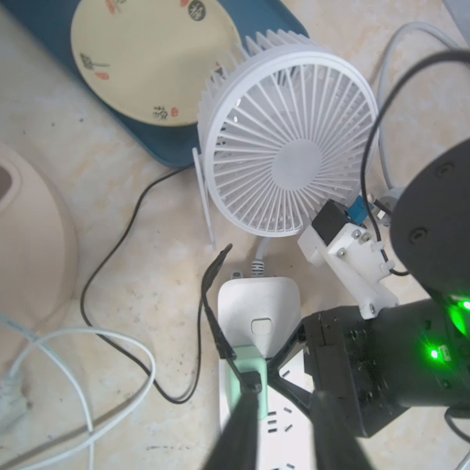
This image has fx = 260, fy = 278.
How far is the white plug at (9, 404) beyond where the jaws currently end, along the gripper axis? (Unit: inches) around 2.2 inches
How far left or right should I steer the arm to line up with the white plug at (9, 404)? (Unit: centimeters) left: 18.8 centimeters
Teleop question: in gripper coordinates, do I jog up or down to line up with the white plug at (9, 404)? down
